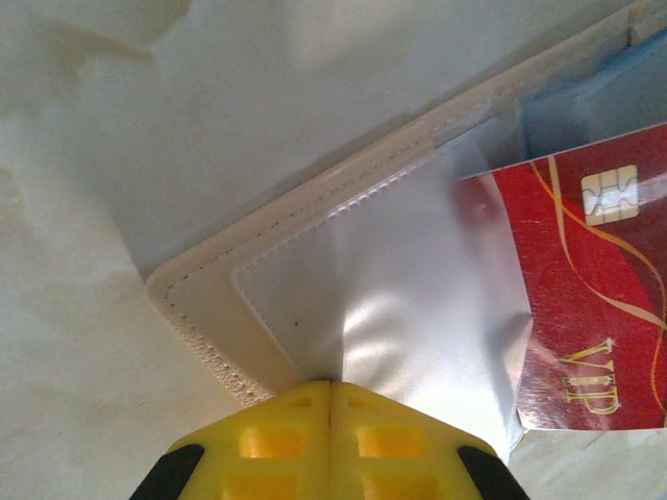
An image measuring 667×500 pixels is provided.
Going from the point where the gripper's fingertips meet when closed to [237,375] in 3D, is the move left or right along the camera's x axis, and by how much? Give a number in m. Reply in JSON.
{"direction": "left", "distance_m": 0.020}

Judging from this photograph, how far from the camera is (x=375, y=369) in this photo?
0.096 meters

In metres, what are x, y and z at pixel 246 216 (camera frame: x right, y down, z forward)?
(-0.014, -0.007, 0.073)

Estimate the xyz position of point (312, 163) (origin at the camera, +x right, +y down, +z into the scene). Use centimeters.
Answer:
(-0.3, -1.6, 7.3)

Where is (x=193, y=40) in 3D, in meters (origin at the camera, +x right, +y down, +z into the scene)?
(-0.020, -0.031, 0.060)

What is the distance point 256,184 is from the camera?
71mm

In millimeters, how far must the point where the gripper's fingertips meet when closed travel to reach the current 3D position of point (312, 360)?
12

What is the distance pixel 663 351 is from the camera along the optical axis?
91 millimetres

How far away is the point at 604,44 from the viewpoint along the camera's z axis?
81 millimetres

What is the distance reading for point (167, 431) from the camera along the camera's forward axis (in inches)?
3.42

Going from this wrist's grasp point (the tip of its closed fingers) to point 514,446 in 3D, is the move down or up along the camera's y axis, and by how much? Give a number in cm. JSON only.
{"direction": "down", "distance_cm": 2.8}

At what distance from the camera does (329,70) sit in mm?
67

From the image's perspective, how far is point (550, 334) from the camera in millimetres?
100

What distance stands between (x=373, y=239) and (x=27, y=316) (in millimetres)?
63

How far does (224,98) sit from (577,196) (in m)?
0.065

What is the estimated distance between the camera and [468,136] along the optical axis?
0.257ft

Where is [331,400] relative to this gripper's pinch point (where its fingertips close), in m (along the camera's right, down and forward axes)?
(0.000, -0.005, -0.013)

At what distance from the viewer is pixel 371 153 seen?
7.5cm

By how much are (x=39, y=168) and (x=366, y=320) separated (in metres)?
0.065

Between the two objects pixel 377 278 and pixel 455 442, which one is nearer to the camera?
pixel 455 442

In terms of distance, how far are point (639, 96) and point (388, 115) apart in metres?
0.051

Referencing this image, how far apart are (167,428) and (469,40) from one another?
0.318ft

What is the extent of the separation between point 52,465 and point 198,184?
2.57 inches
